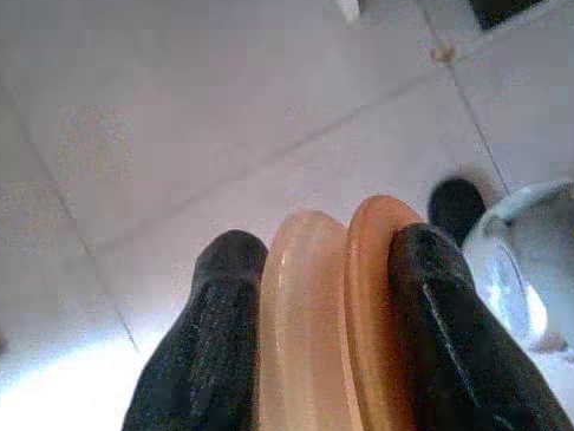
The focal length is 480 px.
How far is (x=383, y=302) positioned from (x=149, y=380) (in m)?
0.039

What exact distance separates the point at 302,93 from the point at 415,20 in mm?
163

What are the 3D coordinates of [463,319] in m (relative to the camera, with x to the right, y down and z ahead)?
(0.025, 0.015, 0.067)

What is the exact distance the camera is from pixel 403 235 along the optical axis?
0.090 metres

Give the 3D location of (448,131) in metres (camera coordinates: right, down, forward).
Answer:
(0.202, -0.104, 0.605)

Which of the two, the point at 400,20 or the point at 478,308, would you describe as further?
the point at 400,20

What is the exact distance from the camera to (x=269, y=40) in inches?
24.98

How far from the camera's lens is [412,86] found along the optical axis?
606 millimetres

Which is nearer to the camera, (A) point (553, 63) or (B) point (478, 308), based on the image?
(B) point (478, 308)

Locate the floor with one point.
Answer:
(144, 97)

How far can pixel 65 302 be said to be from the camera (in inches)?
29.41

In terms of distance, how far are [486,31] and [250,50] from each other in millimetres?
291

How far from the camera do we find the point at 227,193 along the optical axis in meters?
0.663

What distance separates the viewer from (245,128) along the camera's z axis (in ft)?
2.128

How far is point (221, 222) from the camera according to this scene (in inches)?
26.47

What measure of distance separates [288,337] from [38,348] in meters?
0.830

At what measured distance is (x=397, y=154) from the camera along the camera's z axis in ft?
2.026

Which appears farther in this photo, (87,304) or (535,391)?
(87,304)
